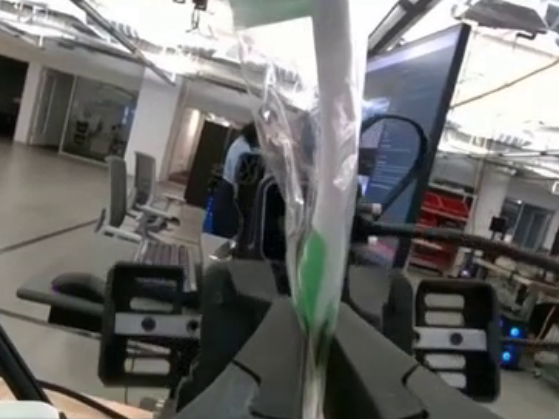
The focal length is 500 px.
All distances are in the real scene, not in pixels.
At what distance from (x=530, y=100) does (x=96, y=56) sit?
432.0 centimetres

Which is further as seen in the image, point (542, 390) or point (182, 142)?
point (182, 142)

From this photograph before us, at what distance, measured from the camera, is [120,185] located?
3.387 m

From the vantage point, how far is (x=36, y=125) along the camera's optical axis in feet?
17.383

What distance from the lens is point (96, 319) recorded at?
0.891m

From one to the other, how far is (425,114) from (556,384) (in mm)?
4384

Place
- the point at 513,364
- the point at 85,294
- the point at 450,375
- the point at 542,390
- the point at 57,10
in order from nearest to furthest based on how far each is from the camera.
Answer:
1. the point at 450,375
2. the point at 85,294
3. the point at 542,390
4. the point at 513,364
5. the point at 57,10

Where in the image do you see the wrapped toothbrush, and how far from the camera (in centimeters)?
(308, 319), 9.1 centimeters

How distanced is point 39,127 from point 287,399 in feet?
19.380

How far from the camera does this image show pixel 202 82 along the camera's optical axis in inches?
207.95

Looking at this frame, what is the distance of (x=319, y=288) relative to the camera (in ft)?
0.296

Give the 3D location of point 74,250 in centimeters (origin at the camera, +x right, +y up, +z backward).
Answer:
(-175.5, -34.9, -420.8)

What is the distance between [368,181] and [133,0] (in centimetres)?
489.1

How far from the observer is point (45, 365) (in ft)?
7.565

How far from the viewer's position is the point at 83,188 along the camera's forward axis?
5.303 metres

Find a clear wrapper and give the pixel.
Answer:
(310, 250)

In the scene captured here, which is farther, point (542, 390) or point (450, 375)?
point (542, 390)

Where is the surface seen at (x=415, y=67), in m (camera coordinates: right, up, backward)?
(0.238, 0.250, -0.901)

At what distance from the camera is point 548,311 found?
4726 mm
